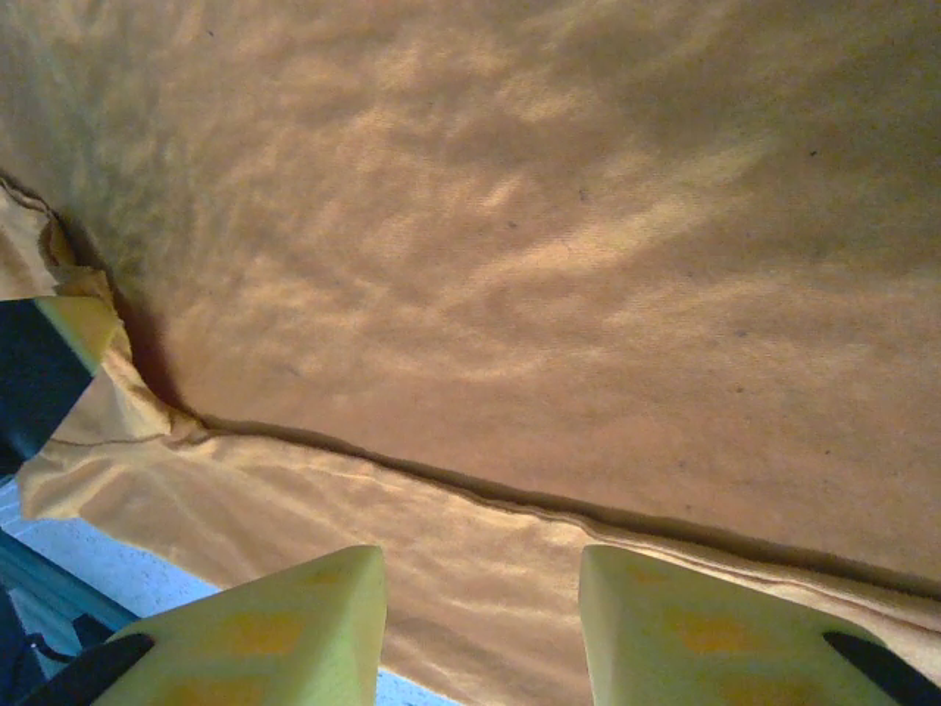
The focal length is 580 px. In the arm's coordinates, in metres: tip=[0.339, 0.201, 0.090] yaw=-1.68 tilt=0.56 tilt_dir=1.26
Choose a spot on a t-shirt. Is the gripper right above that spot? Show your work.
T-shirt: at (515, 221)
Going straight down, the gripper lands at: (633, 399)
Offset right in the image: about -0.036 m
Offset up in the image: about 0.045 m
Image right, in the arm's axes = (cos(yaw), sin(yaw)) = (cos(-1.68), sin(-1.68)) = (-0.109, -0.994)
Image up, in the arm's axes = (-sin(yaw), cos(yaw)) = (0.994, -0.109)
Move = offset right * image right + offset up * image up = -0.036 * (-0.109, -0.994) + 0.045 * (0.994, -0.109) = (0.049, 0.031) m
Goal = tip + move = (0.339, 0.201) + (0.049, 0.031) = (0.388, 0.232) m
Distance to move = sqrt(0.049^2 + 0.031^2) = 0.058 m
Lined up (within 0.02 m)? 0.058 >= 0.02, so no
